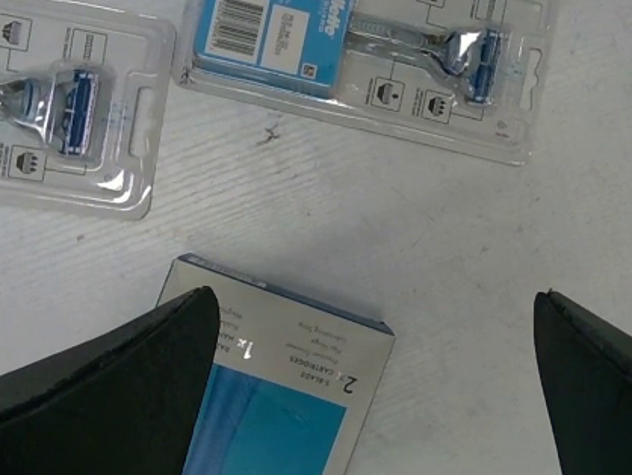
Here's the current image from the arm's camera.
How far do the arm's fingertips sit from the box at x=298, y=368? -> Around 0.146m.
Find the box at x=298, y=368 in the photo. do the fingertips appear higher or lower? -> Higher.
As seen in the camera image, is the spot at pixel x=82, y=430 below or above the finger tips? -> Below.
